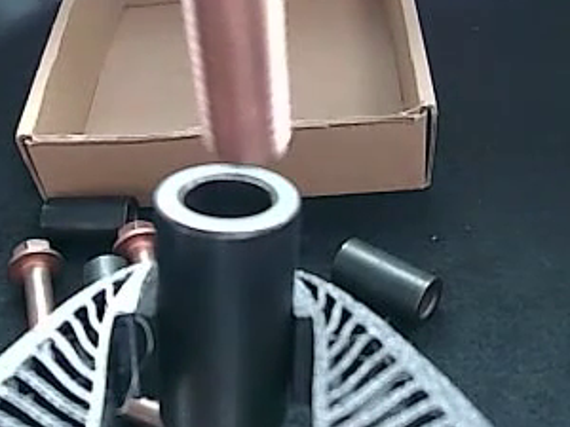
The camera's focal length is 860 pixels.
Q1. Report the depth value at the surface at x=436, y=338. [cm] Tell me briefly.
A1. The range from the camera to the surface at x=436, y=338 is 30.1 centimetres.

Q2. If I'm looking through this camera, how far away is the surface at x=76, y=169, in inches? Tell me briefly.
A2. The distance between the lens and the surface at x=76, y=169 is 13.1 inches.

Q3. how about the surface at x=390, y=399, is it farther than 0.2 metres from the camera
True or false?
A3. False

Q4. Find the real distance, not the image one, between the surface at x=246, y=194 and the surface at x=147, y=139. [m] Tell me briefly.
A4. As the crow flies, the surface at x=246, y=194 to the surface at x=147, y=139 is 0.205 metres.

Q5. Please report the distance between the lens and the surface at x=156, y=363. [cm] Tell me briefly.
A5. The camera sees the surface at x=156, y=363 at a depth of 12.6 centimetres.

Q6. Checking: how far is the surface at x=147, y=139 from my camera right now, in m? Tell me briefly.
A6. The distance from the camera to the surface at x=147, y=139 is 0.323 metres.

